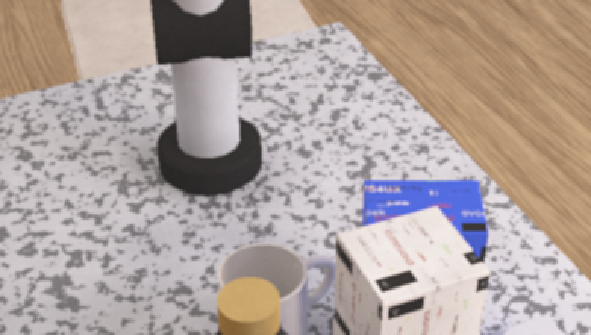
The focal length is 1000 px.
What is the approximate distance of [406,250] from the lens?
2.094 feet

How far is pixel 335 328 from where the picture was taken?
0.701 m

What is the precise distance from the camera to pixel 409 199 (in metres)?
0.768

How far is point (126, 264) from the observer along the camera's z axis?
0.946 m

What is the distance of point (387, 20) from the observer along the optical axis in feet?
9.132

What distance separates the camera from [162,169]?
1.034 m

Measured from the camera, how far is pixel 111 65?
5.678 feet

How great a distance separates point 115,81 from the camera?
3.938 ft

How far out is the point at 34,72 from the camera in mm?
2579
